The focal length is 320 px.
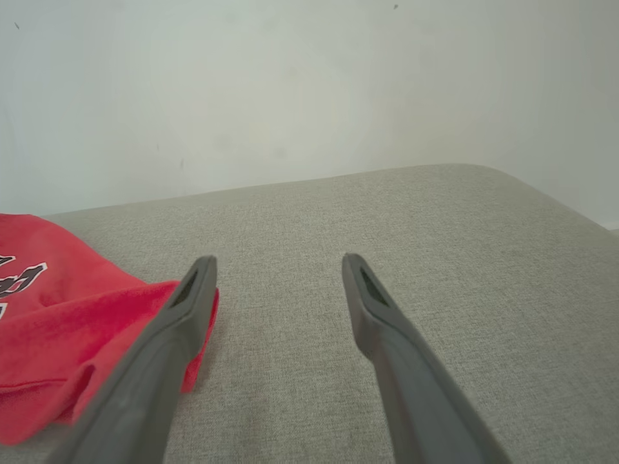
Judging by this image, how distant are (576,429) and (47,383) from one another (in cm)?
26.4

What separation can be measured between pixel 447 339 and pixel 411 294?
0.041 meters

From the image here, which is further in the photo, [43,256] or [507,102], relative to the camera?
[507,102]

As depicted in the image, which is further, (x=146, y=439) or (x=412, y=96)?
(x=412, y=96)

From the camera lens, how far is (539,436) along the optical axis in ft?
0.476

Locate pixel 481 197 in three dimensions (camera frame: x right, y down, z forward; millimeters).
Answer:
(186, -37, 354)

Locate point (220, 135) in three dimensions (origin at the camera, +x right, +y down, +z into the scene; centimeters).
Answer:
(-15.2, -16.6, 54.6)

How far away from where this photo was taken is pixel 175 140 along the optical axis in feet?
1.776

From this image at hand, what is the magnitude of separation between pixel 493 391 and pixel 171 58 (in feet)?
1.871

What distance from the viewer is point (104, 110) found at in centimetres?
50.7

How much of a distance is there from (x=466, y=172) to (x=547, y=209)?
0.403 feet

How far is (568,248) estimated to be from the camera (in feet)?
0.875

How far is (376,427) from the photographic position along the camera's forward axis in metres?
0.152

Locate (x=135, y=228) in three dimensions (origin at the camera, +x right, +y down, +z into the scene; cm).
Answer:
(-18.7, -0.4, 33.1)

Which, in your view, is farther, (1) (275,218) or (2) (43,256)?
(1) (275,218)

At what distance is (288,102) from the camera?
53.6 centimetres

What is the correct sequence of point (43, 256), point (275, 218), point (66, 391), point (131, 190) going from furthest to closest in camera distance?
1. point (131, 190)
2. point (275, 218)
3. point (43, 256)
4. point (66, 391)

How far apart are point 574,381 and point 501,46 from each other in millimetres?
551

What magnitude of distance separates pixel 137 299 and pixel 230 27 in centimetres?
46.2

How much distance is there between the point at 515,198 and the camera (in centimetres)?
35.5

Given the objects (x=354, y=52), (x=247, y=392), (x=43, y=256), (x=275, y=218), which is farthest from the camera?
(x=354, y=52)

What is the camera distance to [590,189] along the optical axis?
662 mm

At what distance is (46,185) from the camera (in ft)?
1.794
